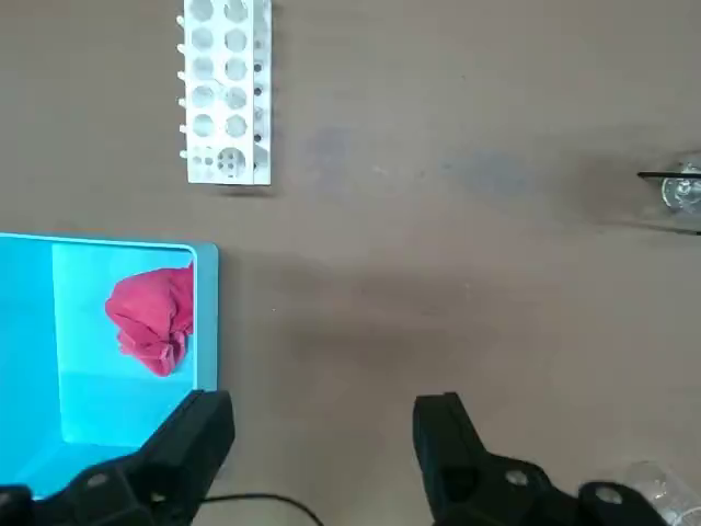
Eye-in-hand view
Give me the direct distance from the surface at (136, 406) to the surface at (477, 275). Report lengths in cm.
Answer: That's roughly 50.6 centimetres.
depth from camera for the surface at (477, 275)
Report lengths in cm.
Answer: That's 56.0 centimetres.
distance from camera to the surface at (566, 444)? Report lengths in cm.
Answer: About 60.0 centimetres.
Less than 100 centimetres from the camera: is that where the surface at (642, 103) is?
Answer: yes
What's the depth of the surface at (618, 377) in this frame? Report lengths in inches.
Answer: Somewhere near 22.9 inches.
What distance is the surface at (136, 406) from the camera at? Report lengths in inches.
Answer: 23.4 inches or so.
